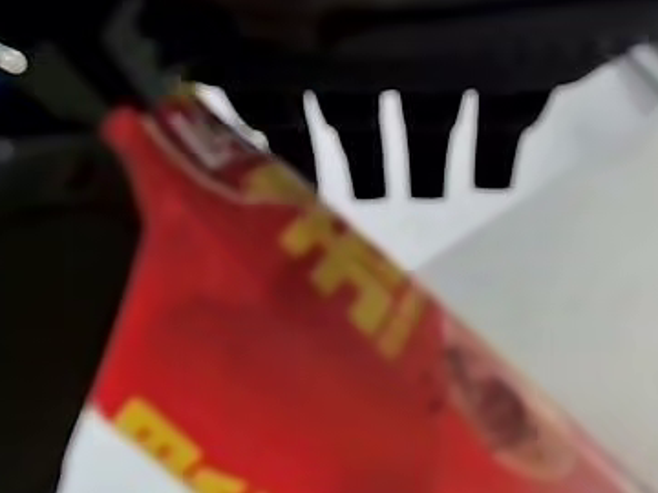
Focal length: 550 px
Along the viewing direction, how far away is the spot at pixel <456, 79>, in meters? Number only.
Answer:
0.071
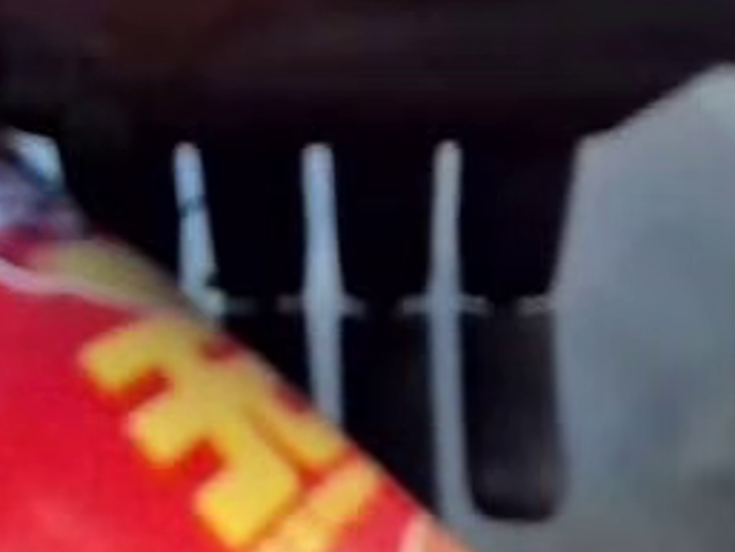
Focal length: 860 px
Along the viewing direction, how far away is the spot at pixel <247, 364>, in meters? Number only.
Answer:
0.092
